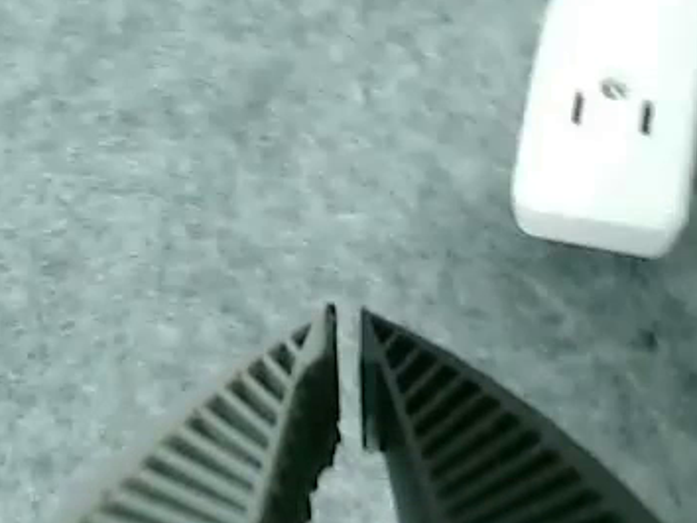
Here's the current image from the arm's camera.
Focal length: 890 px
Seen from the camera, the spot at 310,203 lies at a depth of 0.184 meters.
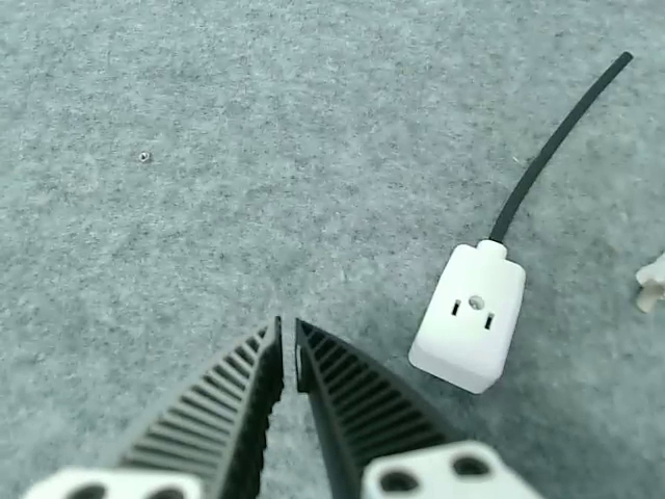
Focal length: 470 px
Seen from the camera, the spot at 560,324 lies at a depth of 0.182 meters.
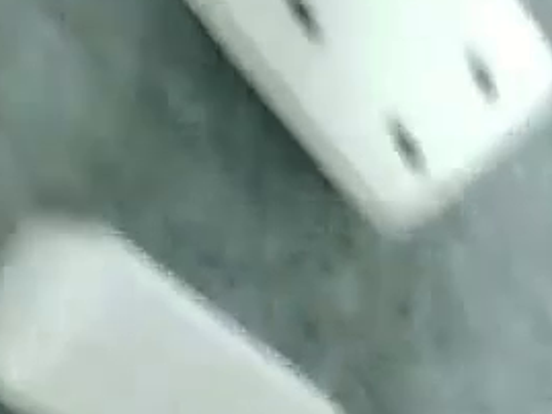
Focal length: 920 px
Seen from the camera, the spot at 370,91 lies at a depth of 0.117 meters.
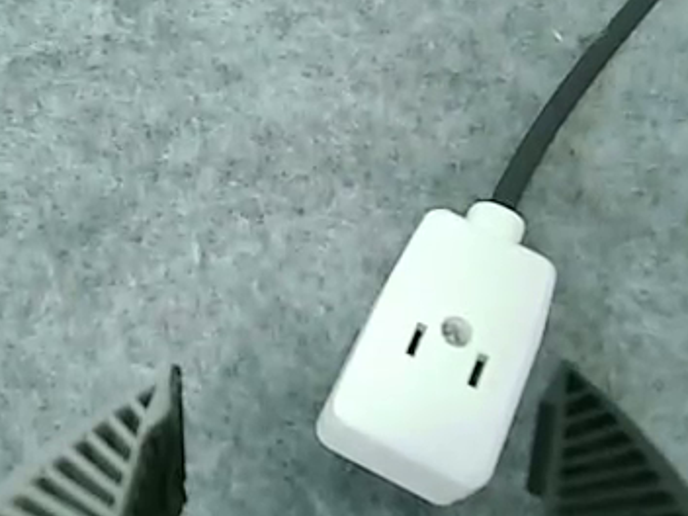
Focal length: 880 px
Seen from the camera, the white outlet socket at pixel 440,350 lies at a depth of 0.156 meters.
